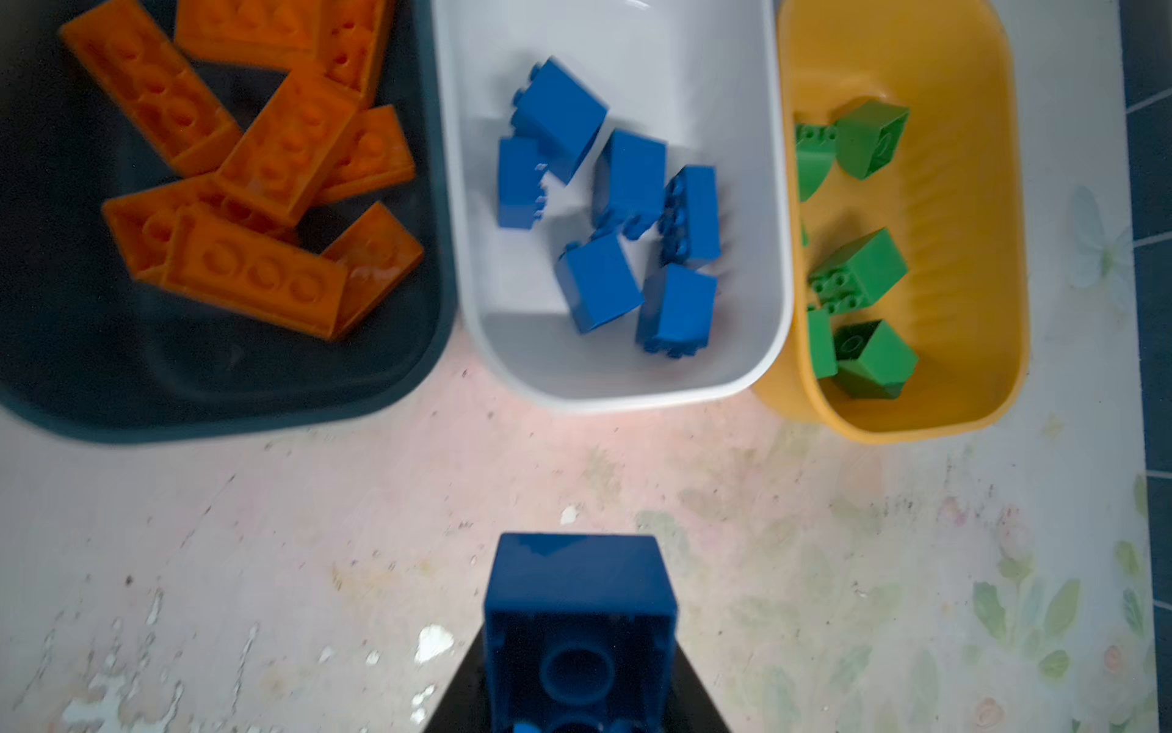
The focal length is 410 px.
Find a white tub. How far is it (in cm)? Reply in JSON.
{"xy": [677, 62], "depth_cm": 25.6}
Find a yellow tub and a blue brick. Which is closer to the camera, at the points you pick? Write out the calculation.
Yellow tub: at (922, 54), depth: about 26.0 cm
Blue brick: at (559, 115), depth: about 21.0 cm
Compare the depths: 21.0 < 26.0
Answer: blue brick
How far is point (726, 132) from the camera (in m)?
0.24
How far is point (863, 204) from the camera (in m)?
0.30
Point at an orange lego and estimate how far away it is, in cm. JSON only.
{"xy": [116, 39], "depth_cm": 17.8}
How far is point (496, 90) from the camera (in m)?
0.23
